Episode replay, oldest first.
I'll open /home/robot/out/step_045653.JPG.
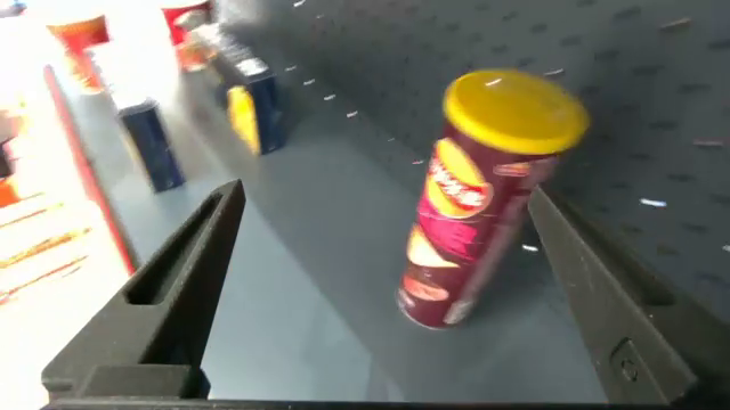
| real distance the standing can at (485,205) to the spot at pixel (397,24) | 240 mm |
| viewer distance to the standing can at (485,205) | 231 mm |
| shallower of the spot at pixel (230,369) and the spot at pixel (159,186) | The spot at pixel (230,369) |
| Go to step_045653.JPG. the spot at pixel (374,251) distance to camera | 387 mm |
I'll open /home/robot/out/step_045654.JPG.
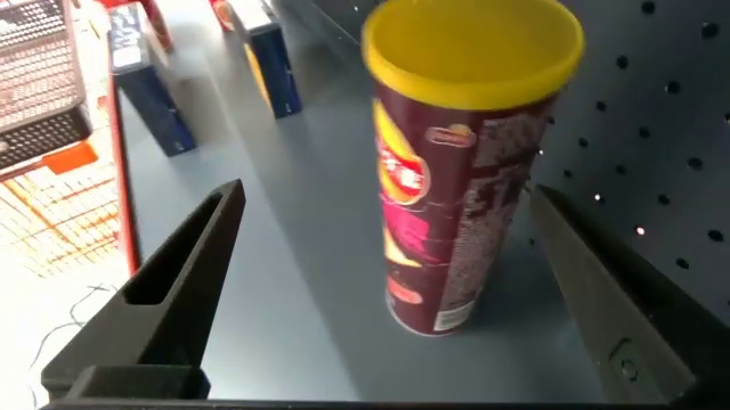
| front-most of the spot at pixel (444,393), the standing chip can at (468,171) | The standing chip can at (468,171) |
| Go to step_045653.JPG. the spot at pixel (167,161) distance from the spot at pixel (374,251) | 244 mm |
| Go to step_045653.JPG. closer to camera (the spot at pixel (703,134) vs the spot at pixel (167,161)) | The spot at pixel (703,134) |
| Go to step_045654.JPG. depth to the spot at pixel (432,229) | 181 mm |
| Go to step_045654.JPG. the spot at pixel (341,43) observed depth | 504 mm |
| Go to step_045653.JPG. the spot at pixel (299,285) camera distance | 353 mm |
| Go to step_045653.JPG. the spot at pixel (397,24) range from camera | 378 mm |
